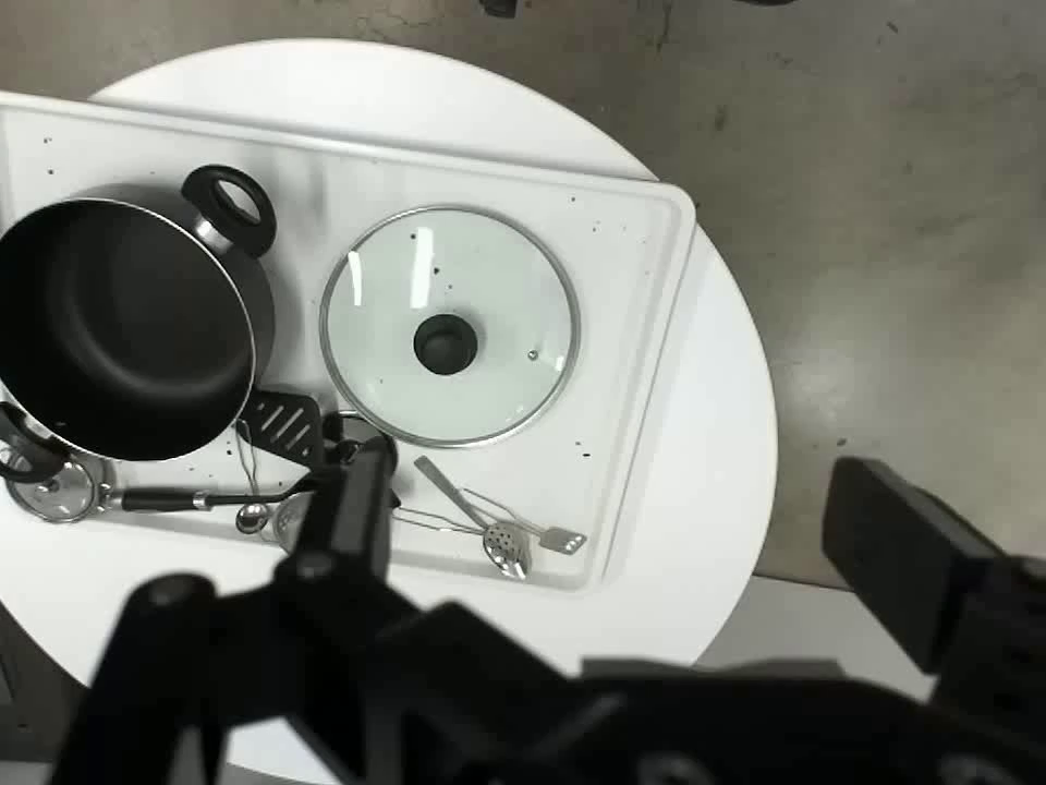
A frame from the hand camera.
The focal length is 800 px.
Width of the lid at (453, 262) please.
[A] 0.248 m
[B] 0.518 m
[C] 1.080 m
A
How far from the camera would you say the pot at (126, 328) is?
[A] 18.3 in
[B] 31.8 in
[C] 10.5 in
B
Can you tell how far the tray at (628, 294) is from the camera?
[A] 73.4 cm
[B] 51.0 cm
A
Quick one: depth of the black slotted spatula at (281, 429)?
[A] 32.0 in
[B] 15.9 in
A
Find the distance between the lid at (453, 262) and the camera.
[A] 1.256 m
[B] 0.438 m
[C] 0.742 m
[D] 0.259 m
C
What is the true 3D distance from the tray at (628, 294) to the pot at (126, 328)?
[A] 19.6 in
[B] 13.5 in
A
